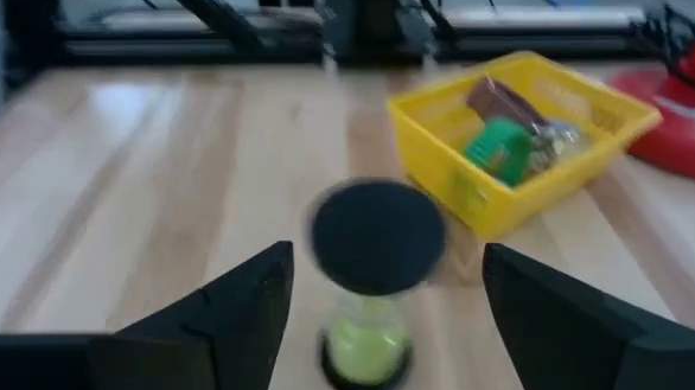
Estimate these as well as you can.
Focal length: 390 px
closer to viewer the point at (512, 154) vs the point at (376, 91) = point at (512, 154)
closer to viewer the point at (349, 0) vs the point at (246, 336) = point at (246, 336)
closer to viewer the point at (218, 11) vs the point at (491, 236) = point at (491, 236)
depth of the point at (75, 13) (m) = 0.45
